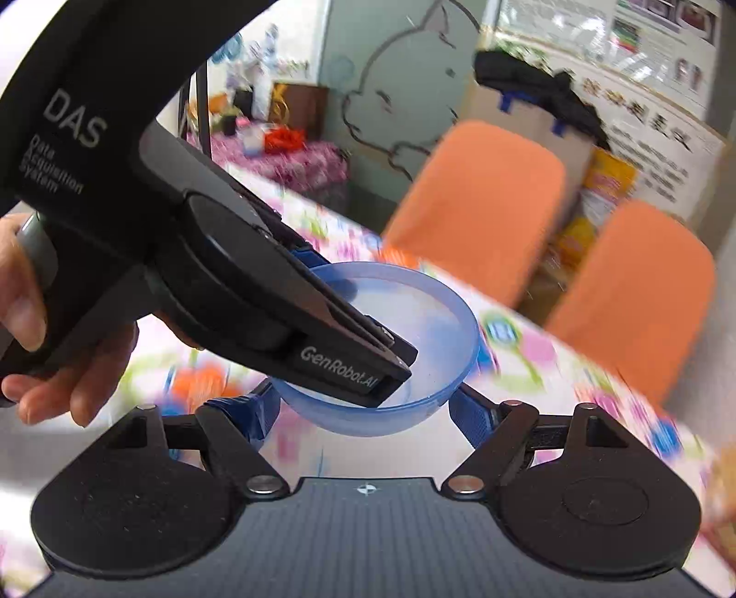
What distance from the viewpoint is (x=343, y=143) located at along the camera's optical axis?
61.27 inches

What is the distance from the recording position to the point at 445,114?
1.20m

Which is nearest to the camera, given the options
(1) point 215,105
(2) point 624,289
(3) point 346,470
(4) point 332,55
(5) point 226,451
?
(5) point 226,451

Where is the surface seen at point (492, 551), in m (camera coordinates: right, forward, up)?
(0.018, 0.039, -0.037)

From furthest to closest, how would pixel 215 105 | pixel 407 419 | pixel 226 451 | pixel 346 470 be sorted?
pixel 215 105 → pixel 346 470 → pixel 407 419 → pixel 226 451

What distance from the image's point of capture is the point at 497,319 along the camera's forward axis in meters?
0.39

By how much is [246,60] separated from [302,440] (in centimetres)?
230.5

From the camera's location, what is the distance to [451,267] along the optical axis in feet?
2.76

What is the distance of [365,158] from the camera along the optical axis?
153.1 centimetres

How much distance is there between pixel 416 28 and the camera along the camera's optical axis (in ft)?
3.46

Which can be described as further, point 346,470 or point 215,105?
point 215,105

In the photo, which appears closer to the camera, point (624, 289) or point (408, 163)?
point (624, 289)

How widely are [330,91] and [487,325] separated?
5.090 feet

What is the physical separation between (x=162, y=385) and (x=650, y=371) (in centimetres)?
93.1

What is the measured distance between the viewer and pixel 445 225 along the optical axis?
82.2 cm

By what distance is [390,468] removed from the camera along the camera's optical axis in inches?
9.29

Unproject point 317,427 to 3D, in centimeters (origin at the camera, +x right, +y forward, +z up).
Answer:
(-4.1, 25.2, -9.6)

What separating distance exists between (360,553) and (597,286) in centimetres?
81.0

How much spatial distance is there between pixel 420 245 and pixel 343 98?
1.03 metres

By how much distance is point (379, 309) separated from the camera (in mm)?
154

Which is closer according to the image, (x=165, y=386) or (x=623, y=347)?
(x=165, y=386)

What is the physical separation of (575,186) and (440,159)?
0.43m

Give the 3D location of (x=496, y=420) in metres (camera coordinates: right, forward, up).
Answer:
(0.038, 0.094, -0.035)
